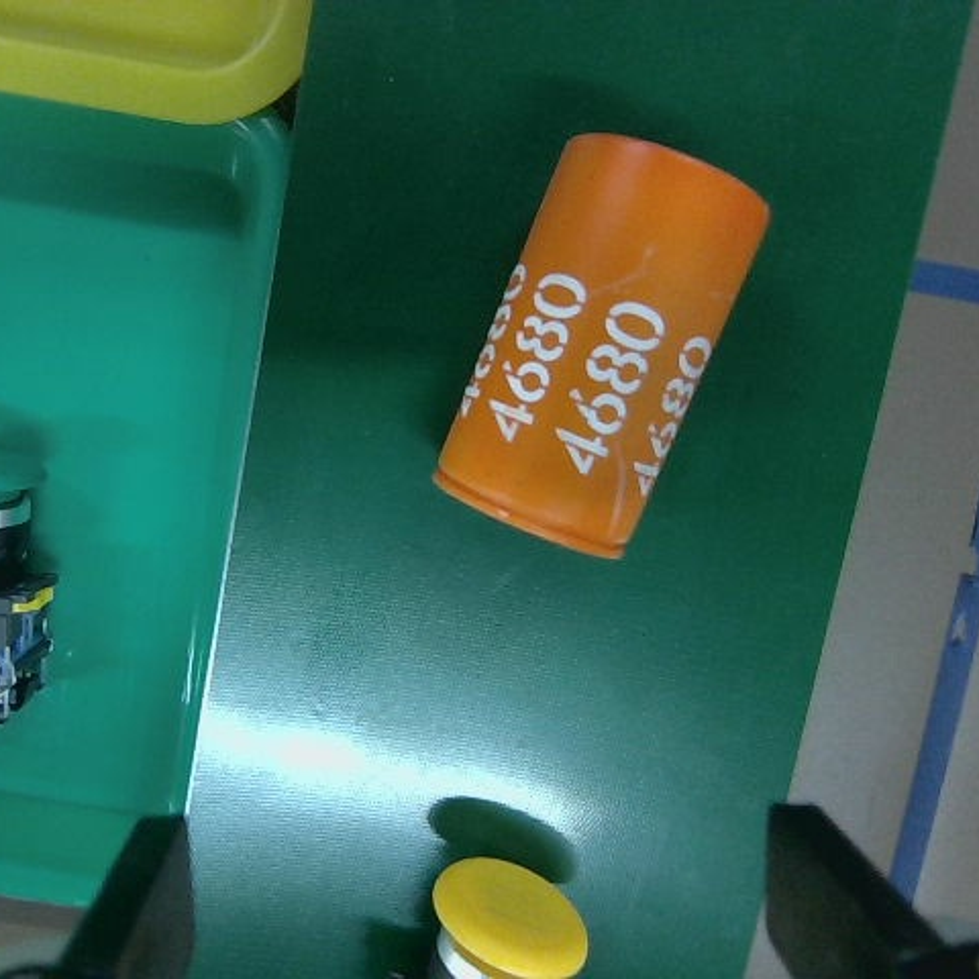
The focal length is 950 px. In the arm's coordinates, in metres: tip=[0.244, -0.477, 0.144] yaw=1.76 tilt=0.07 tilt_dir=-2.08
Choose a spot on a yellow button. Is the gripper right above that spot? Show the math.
Yellow button: at (504, 916)
Spot straight below the gripper: (466, 699)
Offset right in the image ≈ 0.008 m
Offset up in the image ≈ -0.049 m
Image right, in the arm's axes = (cos(yaw), sin(yaw)) = (cos(1.76), sin(1.76)) = (-0.188, 0.982)
Image up, in the arm's axes = (-sin(yaw), cos(yaw)) = (-0.982, -0.188)
Move = offset right × image right + offset up × image up = 0.008 × (-0.188, 0.982) + (-0.049) × (-0.982, -0.188) = (0.047, 0.017) m
New position = tip + move = (0.244, -0.477) + (0.047, 0.017) = (0.291, -0.460) m
Distance to move = √(0.047² + 0.017²) = 0.050 m
Lined up (within 0.02 m)? 0.050 ≥ 0.02, so no
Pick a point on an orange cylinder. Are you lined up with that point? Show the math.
Orange cylinder: at (645, 239)
Spot straight below the gripper: (466, 699)
Offset right in the image ≈ 0.035 m
Offset up in the image ≈ 0.101 m
Image right, in the arm's axes = (cos(yaw), sin(yaw)) = (cos(1.76), sin(1.76)) = (-0.188, 0.982)
Image up, in the arm's axes = (-sin(yaw), cos(yaw)) = (-0.982, -0.188)
Move = offset right × image right + offset up × image up = 0.035 × (-0.188, 0.982) + 0.101 × (-0.982, -0.188) = (-0.106, 0.015) m
New position = tip + move = (0.244, -0.477) + (-0.106, 0.015) = (0.138, -0.462) m
Distance to move = √((-0.106)² + 0.015²) = 0.107 m
Lined up (within 0.02 m)? 0.107 ≥ 0.02, so no
